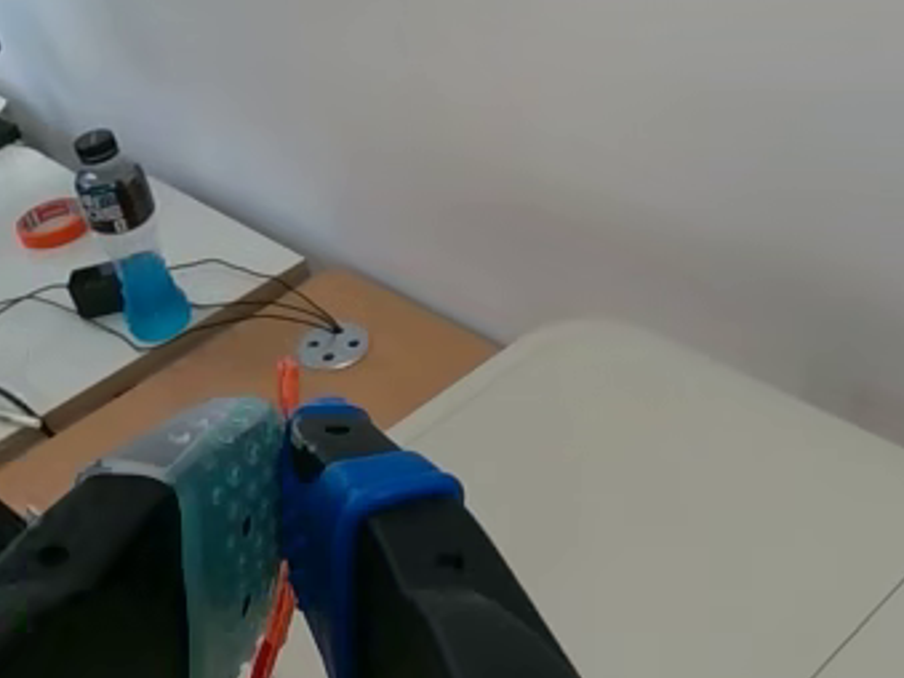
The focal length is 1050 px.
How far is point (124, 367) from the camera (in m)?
1.08
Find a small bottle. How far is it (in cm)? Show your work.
Location: (116, 193)
Edges: (92, 132), (169, 336)
Span in pixels = sqrt((169 - 92)^2 + (336 - 132)^2) = 218 px
True span: about 22.6 cm
Distance = focal length * true span / span in pixels = 1050 * 22.6 / 218 = 108.9 cm
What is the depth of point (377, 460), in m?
0.11
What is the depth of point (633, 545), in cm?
52.5
